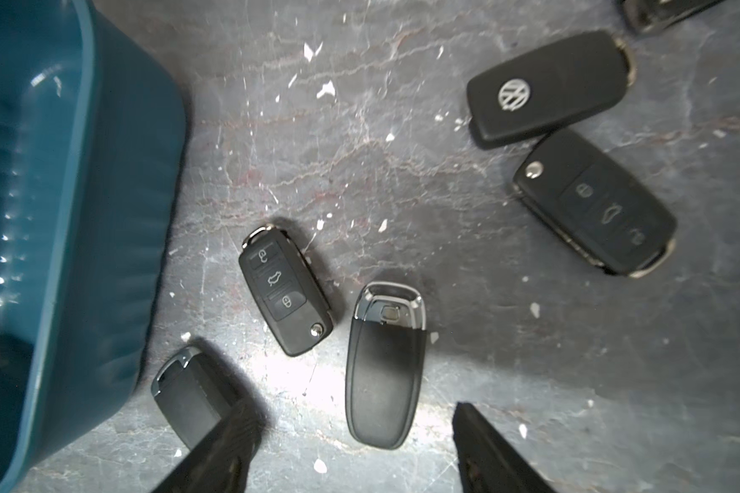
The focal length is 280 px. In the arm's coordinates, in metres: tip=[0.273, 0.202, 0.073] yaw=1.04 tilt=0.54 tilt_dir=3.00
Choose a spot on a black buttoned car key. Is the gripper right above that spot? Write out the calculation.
Black buttoned car key: pixel (284, 286)
Going straight down, the gripper lands at: (379, 367)
Offset right in the picture ≈ -0.052 m
Offset up in the picture ≈ 0.035 m
Picture right, in the arm's axes = (cos(yaw), sin(yaw)) = (cos(1.04), sin(1.04)) = (0.506, 0.862)
Picture up, in the arm's axes = (-sin(yaw), cos(yaw)) = (-0.862, 0.506)
Move = offset right × picture right + offset up × picture up = -0.052 × (0.506, 0.862) + 0.035 × (-0.862, 0.506) = (-0.056, -0.027) m
New position = tip + move = (0.273, 0.202) + (-0.056, -0.027) = (0.217, 0.175) m
Distance to move = √((-0.056)² + (-0.027)²) = 0.062 m
Lined up (within 0.02 m)? 0.062 ≥ 0.02, so no
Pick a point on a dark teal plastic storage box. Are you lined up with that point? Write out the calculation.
Dark teal plastic storage box: pixel (76, 190)
Going straight down, the gripper lands at: (379, 367)
Offset right in the picture ≈ -0.123 m
Offset up in the picture ≈ 0.075 m
Picture right, in the arm's axes = (cos(yaw), sin(yaw)) = (cos(1.04), sin(1.04)) = (0.506, 0.862)
Picture up, in the arm's axes = (-sin(yaw), cos(yaw)) = (-0.862, 0.506)
Move = offset right × picture right + offset up × picture up = -0.123 × (0.506, 0.862) + 0.075 × (-0.862, 0.506) = (-0.127, -0.068) m
New position = tip + move = (0.273, 0.202) + (-0.127, -0.068) = (0.146, 0.134) m
Distance to move = √((-0.127)² + (-0.068)²) = 0.144 m
Lined up (within 0.02 m)? 0.144 ≥ 0.02, so no
